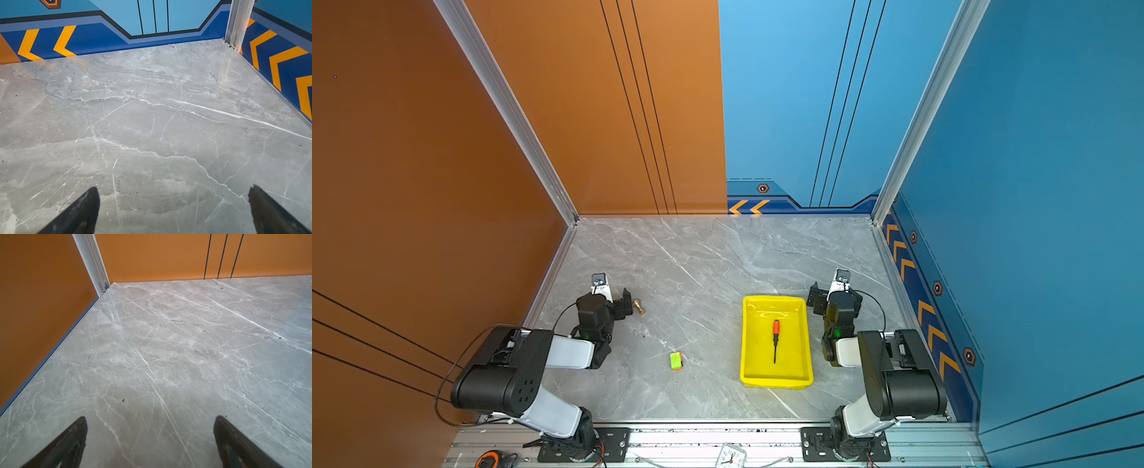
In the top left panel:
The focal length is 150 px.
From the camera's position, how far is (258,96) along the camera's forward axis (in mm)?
246

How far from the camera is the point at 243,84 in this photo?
0.270 metres

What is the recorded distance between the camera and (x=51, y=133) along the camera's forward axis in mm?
247

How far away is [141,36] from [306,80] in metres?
0.394

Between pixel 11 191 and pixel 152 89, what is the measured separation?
8.68 inches

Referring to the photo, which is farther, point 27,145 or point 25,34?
point 25,34

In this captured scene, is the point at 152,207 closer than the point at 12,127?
Yes

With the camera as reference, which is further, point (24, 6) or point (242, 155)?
point (24, 6)

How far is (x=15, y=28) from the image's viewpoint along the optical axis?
38.5 centimetres

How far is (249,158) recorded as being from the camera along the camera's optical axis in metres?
0.182

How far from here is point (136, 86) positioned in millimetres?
297

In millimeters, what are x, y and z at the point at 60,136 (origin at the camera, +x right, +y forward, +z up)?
(-136, 241, -25)

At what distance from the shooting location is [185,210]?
0.525 ft

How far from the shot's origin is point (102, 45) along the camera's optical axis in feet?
1.403

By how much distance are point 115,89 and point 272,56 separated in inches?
14.03

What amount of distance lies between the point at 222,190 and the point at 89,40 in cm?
44.2

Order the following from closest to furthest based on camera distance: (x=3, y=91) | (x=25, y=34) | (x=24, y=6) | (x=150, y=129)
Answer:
(x=150, y=129) → (x=3, y=91) → (x=24, y=6) → (x=25, y=34)

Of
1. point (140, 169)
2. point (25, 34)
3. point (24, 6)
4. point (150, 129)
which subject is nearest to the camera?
point (140, 169)

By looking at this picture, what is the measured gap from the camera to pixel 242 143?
7.71 inches

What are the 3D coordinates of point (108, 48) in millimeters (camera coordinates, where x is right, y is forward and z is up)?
(-131, 434, 182)

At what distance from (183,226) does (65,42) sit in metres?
0.465

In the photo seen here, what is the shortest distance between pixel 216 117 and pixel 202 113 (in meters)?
0.023

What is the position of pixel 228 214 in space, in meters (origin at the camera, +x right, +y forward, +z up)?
(0.074, 0.151, -0.092)
